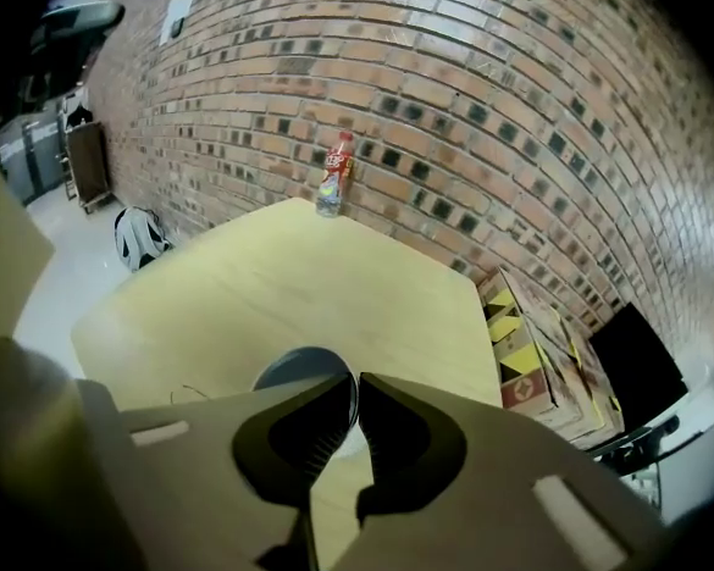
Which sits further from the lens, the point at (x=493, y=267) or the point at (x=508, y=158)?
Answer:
the point at (x=493, y=267)
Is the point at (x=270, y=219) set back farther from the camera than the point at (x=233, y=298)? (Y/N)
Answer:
Y
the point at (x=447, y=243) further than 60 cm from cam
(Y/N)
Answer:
N
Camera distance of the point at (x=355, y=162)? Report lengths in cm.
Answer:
roughly 40.4 cm
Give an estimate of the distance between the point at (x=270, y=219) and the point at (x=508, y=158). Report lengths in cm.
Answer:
roughly 53.9 cm
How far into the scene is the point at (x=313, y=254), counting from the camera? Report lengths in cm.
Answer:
roughly 32.4 cm
